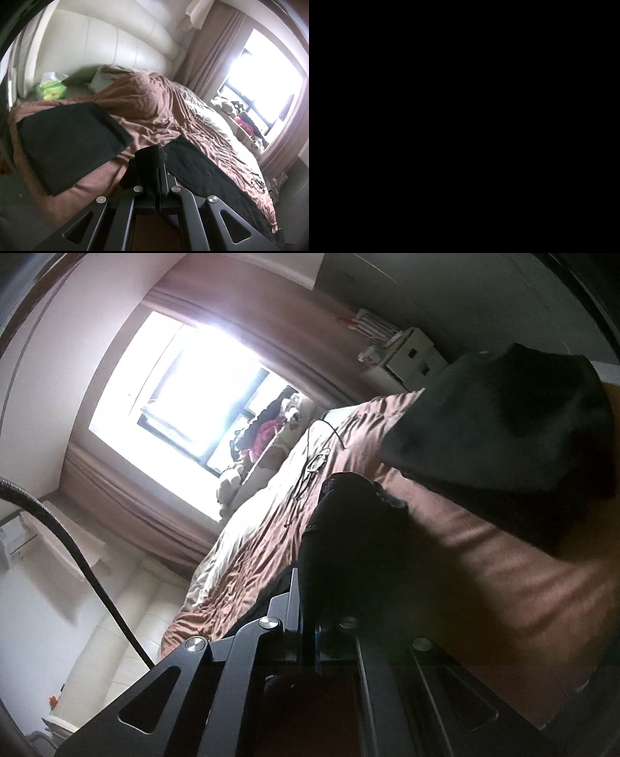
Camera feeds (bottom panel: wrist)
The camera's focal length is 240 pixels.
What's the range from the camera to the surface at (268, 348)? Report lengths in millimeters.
Its depth is about 1136 millimeters.
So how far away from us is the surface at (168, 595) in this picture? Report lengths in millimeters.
1615 millimeters or so.
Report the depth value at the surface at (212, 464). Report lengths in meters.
The depth is 2.251 meters.
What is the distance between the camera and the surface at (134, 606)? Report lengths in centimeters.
130.6 centimeters, roughly.
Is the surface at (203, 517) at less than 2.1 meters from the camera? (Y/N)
Y
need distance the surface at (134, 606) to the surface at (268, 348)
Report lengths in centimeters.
It's about 181.6 centimeters.
